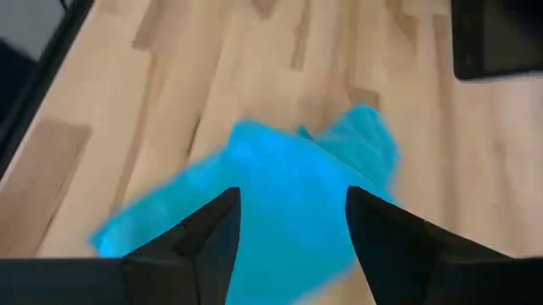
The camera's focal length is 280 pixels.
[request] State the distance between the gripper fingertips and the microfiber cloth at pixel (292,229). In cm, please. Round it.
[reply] 12
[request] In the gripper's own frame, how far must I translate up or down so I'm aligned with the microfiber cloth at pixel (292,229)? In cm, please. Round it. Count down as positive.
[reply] 8
